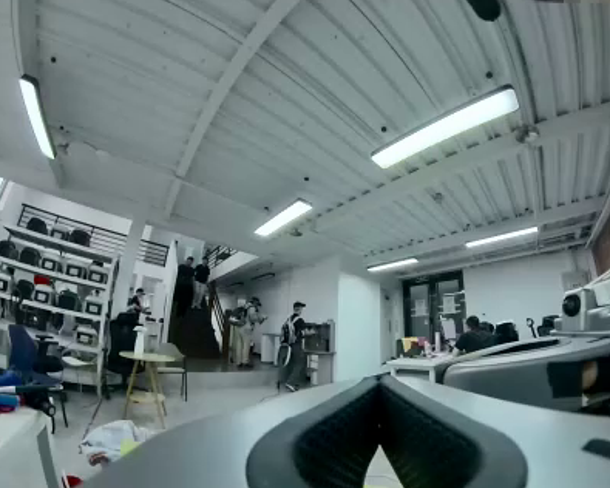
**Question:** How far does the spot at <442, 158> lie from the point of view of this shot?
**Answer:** 2.10 meters.

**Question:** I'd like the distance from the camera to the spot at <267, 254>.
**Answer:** 4.94 meters.

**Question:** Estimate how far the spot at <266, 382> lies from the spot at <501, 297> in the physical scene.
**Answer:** 5.20 meters.

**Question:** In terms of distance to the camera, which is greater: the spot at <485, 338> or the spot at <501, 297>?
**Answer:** The spot at <501, 297>.

